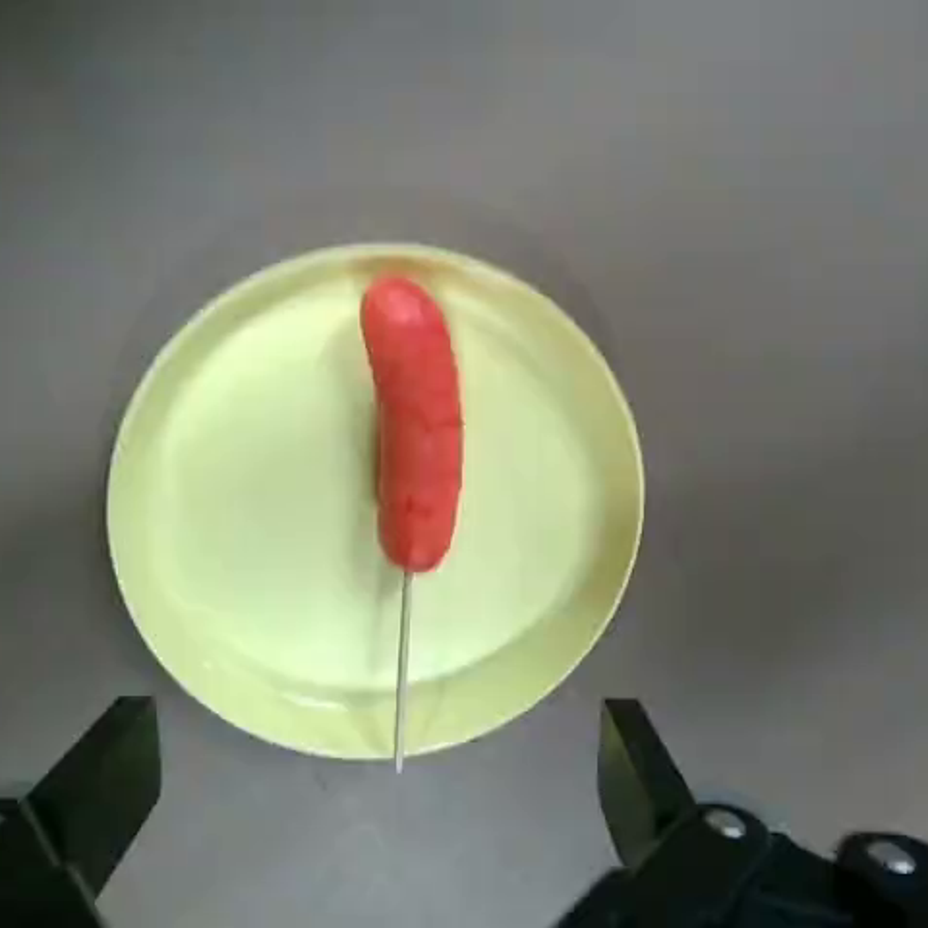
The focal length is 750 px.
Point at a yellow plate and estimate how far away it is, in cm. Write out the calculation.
Pixel: (244, 582)
Endpoints: (186, 691), (563, 313)
Size in pixels = √((563 − 186)² + (691 − 313)²) = 534 px
Real size ≈ 18.4 cm
Depth = focal length × real size ÷ size in pixels = 750 × 18.4 ÷ 534 = 25.8 cm
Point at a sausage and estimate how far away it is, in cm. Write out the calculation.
Pixel: (412, 447)
Endpoints: (403, 279), (429, 570)
Size in pixels = √((429 − 403)² + (570 − 279)²) = 292 px
Real size ≈ 9.7 cm
Depth = focal length × real size ÷ size in pixels = 750 × 9.7 ÷ 292 = 24.9 cm
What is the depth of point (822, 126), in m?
0.26
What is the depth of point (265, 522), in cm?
26.7
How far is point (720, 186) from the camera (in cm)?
26.0
